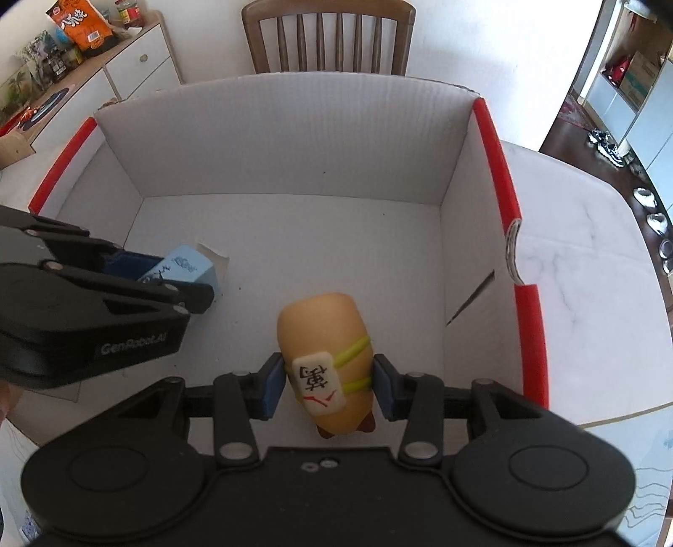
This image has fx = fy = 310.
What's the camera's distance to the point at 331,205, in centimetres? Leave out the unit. 24.6
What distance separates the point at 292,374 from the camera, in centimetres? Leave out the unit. 13.4
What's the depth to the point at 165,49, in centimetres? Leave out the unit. 67.2
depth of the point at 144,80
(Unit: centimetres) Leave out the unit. 64.1
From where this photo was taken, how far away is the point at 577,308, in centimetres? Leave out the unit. 20.4
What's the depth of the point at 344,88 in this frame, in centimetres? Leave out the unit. 15.8
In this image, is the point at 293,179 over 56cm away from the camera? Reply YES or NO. NO
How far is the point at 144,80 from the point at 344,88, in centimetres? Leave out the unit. 87.6
